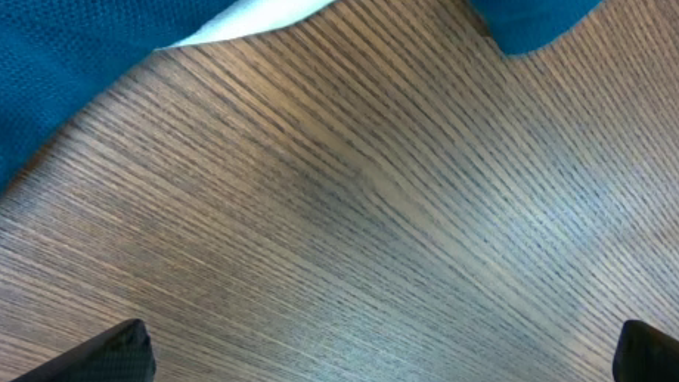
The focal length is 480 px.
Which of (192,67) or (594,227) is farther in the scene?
(594,227)

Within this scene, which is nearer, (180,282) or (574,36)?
(574,36)

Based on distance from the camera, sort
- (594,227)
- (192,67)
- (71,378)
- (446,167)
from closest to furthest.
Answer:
(71,378) → (192,67) → (446,167) → (594,227)

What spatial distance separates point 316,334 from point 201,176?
0.225ft

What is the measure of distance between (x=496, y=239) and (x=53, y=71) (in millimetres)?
130

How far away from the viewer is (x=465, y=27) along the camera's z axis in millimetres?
123

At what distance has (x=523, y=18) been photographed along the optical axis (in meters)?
0.103

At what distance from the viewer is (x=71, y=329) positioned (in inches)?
5.91

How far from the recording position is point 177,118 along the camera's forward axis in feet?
0.409

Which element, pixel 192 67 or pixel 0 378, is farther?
pixel 0 378

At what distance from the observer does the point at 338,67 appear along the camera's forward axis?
124mm

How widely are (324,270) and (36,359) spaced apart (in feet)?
0.292

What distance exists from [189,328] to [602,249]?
14.6 cm

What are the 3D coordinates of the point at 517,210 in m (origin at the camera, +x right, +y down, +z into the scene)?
(0.059, 0.006, 0.154)

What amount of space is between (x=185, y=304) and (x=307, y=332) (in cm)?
4.1

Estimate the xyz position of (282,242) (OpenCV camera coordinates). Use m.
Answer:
(-0.016, 0.015, 0.147)

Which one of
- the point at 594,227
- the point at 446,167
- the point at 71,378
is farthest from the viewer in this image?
the point at 594,227

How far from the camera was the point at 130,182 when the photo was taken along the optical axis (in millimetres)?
131

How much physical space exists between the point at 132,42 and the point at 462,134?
88 mm

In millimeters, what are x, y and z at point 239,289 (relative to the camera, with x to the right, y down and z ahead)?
(-30, 30, 152)

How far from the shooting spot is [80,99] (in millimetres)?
108

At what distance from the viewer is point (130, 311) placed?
0.494 ft

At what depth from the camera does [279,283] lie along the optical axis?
6.05 inches
